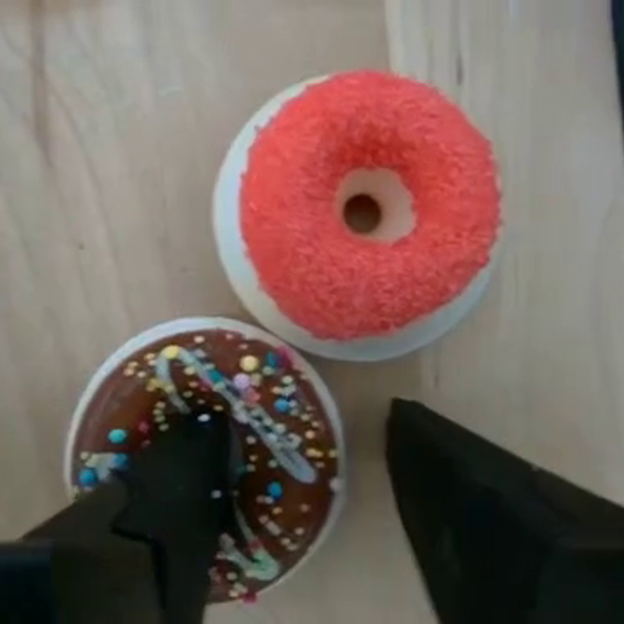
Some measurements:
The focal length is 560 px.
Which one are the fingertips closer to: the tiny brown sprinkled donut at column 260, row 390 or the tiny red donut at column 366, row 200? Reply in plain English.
The answer is the tiny brown sprinkled donut.
